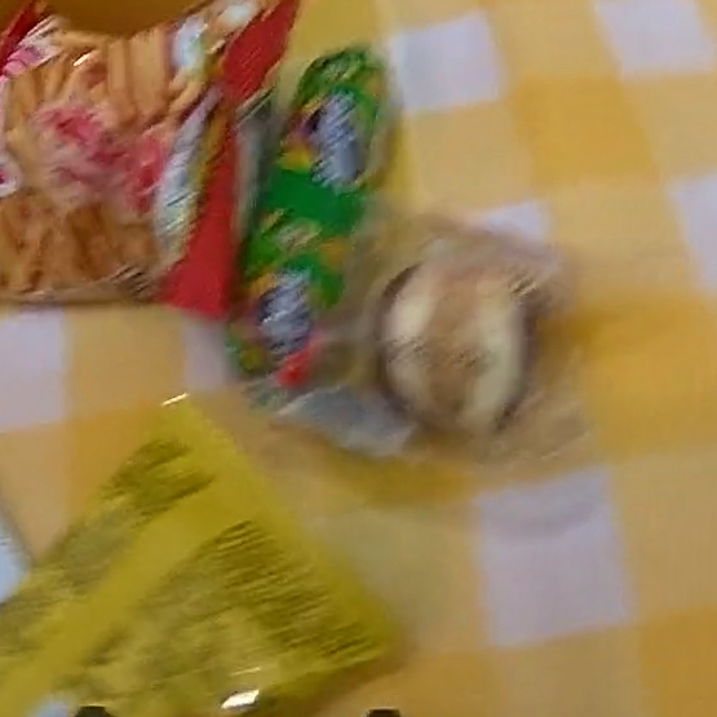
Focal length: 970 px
In reality, the green packet at pixel (315, 200) is 22 mm wide.
The red stick-snack bag appears at a camera distance of 179 mm.
The photo places the green packet at pixel (315, 200) at a depth of 184 mm.
Measured point to point, the green packet at pixel (315, 200) and the yellow packet at pixel (186, 609) are 83 mm apart.
